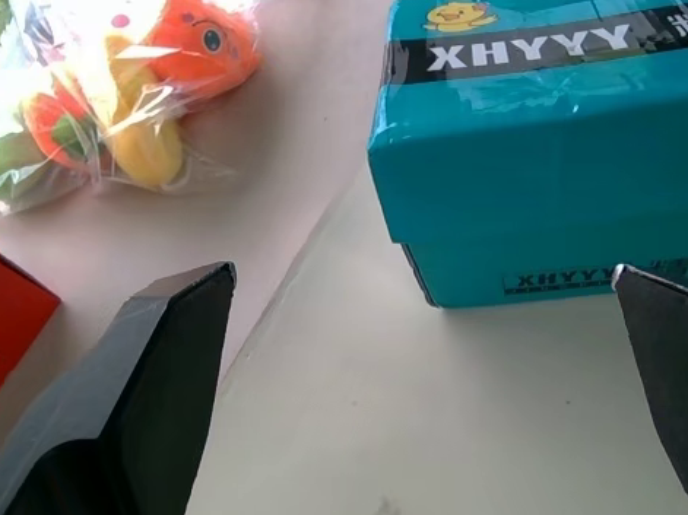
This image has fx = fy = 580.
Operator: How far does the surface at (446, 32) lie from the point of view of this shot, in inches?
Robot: 6.6 in
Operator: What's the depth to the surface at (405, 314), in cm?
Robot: 21.8 cm
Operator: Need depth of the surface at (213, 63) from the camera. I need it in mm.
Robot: 342 mm
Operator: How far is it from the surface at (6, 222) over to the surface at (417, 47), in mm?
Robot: 317 mm
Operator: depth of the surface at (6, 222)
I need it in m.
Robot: 0.375 m
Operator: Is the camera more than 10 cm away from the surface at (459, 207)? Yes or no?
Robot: Yes
